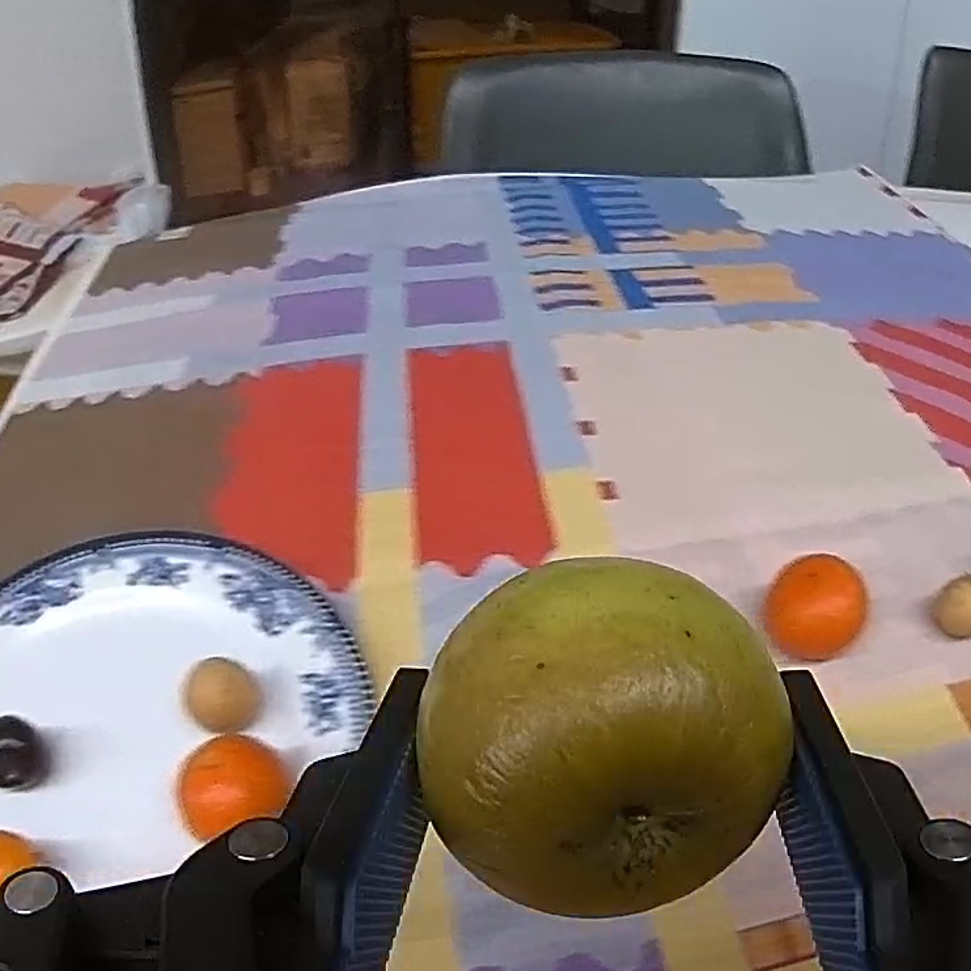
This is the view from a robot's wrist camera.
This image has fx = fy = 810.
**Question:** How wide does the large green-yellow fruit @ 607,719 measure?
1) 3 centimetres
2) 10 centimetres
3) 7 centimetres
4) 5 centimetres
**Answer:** 4) 5 centimetres

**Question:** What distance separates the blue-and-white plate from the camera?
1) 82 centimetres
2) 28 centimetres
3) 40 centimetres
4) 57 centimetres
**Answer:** 2) 28 centimetres

